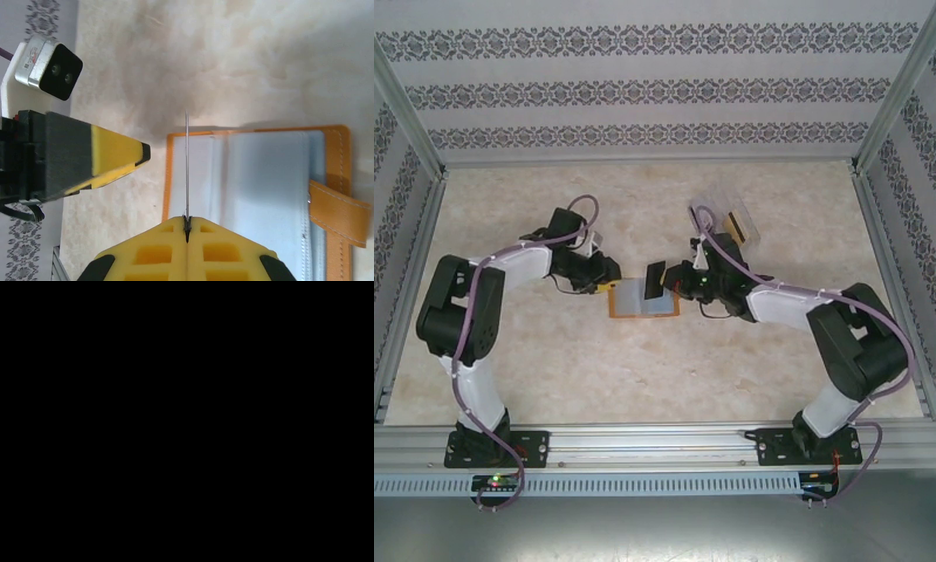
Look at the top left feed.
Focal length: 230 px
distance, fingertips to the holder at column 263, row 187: 0.073 m.
